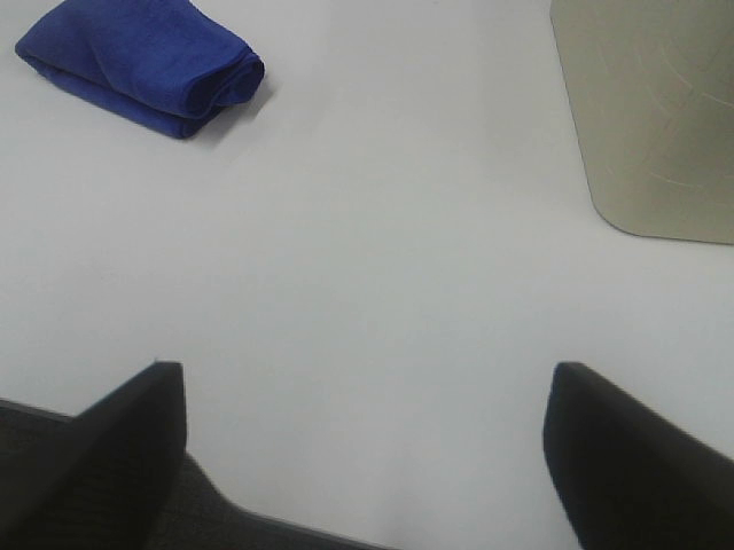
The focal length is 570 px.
Is point 562,62 farther from the camera than point 332,313, or is it the other way around?
Answer:
Point 562,62.
Give me the range from the camera to the towel located at 145,64. Round it. Don't use digits.
Answer:
Forty-four centimetres.
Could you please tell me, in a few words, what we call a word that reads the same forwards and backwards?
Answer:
A palindrome
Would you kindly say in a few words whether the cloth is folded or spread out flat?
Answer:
It is folded.
Which has the larger distance to the camera, point 564,142 or point 289,245?
Answer:
Point 564,142.
What's the z-distance of point 569,468 from the camera? Round it. Don't use digits.
Answer:
Eleven centimetres.
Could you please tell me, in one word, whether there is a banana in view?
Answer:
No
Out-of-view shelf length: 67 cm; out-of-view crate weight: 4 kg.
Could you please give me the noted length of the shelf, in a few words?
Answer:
67 cm
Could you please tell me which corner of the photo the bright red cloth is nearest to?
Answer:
The cloth is blue; top left.
